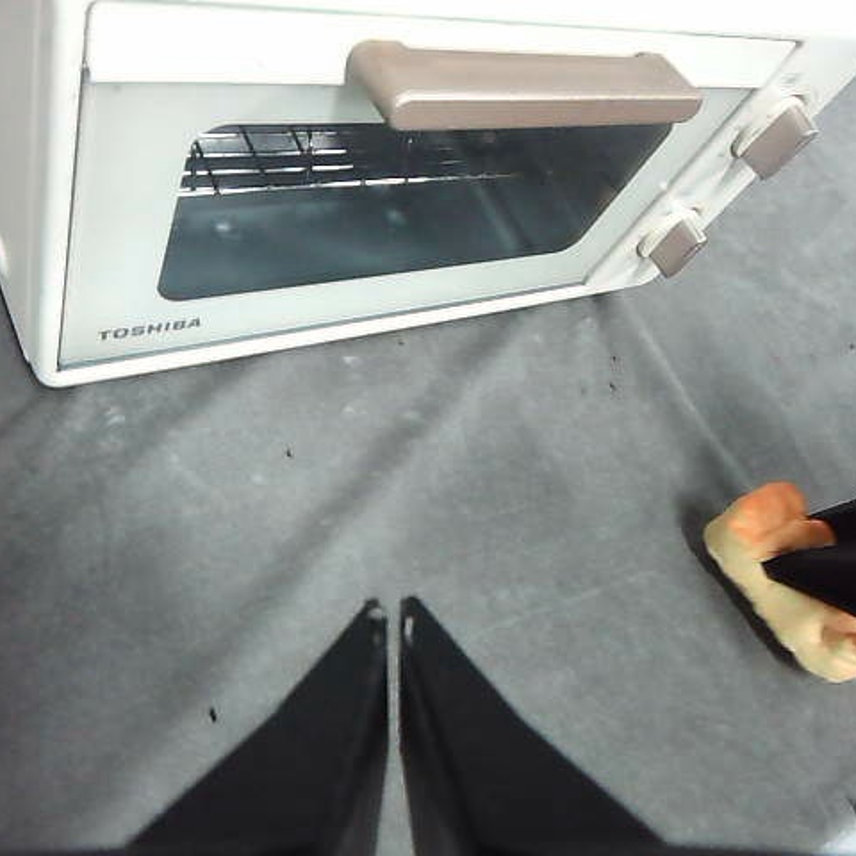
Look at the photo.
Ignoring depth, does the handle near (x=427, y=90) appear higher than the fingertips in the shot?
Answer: yes
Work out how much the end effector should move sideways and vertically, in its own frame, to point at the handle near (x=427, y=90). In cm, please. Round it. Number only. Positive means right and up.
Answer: 1, 8
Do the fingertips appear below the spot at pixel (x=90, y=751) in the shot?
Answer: no
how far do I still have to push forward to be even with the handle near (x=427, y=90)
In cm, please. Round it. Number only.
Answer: 13
